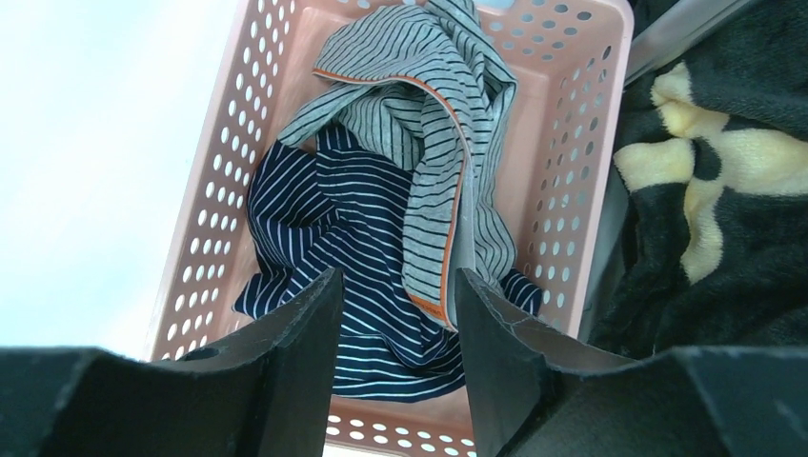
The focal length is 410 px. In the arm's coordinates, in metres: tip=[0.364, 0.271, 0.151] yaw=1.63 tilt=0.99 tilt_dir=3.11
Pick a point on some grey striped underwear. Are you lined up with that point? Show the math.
Grey striped underwear: at (453, 83)
Where the gripper would land if lowered straight down: (380, 274)
Offset right in the picture ≈ 0.030 m
Offset up in the picture ≈ 0.090 m
Picture right, in the arm's axes = (cos(yaw), sin(yaw)) = (cos(1.63), sin(1.63)) = (-0.059, 0.998)
Picture up, in the arm's axes = (-sin(yaw), cos(yaw)) = (-0.998, -0.059)
Move = offset right * picture right + offset up * picture up = 0.030 * (-0.059, 0.998) + 0.090 * (-0.998, -0.059) = (-0.092, 0.025) m
New position = tip + move = (0.364, 0.271) + (-0.092, 0.025) = (0.272, 0.296) m
Distance to move = sqrt((-0.092)^2 + 0.025^2) = 0.095 m
Lined up (within 0.02 m)? 0.095 >= 0.02, so no
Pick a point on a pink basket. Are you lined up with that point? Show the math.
Pink basket: at (562, 38)
Where the gripper would land if lowered straight down: (380, 274)
Offset right in the picture ≈ 0.118 m
Offset up in the picture ≈ 0.150 m
Picture right, in the arm's axes = (cos(yaw), sin(yaw)) = (cos(1.63), sin(1.63)) = (-0.059, 0.998)
Picture up, in the arm's axes = (-sin(yaw), cos(yaw)) = (-0.998, -0.059)
Move = offset right * picture right + offset up * picture up = 0.118 * (-0.059, 0.998) + 0.150 * (-0.998, -0.059) = (-0.157, 0.109) m
New position = tip + move = (0.364, 0.271) + (-0.157, 0.109) = (0.207, 0.380) m
Distance to move = sqrt((-0.157)^2 + 0.109^2) = 0.191 m
Lined up (within 0.02 m)? 0.191 >= 0.02, so no
